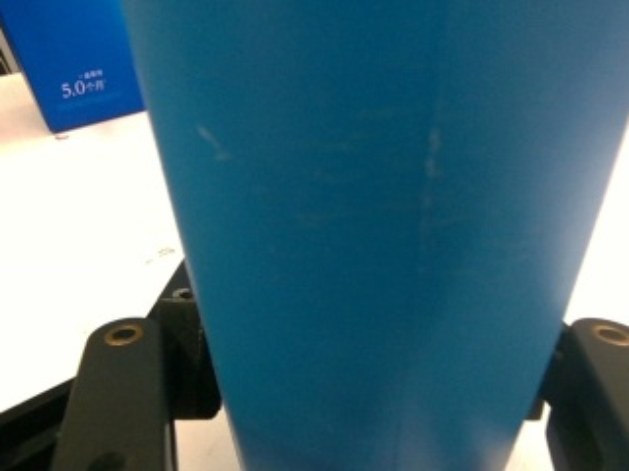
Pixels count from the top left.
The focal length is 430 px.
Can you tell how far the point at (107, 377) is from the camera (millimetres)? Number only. 62
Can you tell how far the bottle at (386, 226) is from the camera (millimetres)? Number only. 43
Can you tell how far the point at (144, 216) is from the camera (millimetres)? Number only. 237
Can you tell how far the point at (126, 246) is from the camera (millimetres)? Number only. 217
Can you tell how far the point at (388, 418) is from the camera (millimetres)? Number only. 59
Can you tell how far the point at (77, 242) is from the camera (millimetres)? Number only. 221
